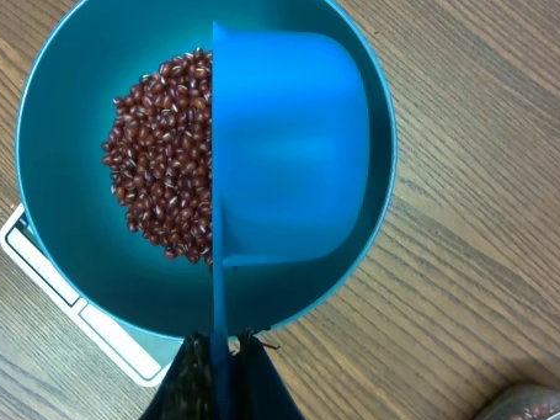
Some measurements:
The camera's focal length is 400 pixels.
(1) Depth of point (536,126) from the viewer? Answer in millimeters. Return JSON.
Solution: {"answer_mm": 277}
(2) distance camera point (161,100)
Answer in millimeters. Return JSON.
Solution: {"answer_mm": 214}
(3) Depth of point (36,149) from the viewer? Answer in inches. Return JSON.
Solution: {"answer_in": 7.0}
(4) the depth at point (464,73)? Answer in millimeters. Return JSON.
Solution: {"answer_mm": 273}
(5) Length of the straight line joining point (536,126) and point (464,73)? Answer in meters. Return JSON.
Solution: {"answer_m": 0.057}
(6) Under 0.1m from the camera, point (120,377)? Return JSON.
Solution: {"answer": false}
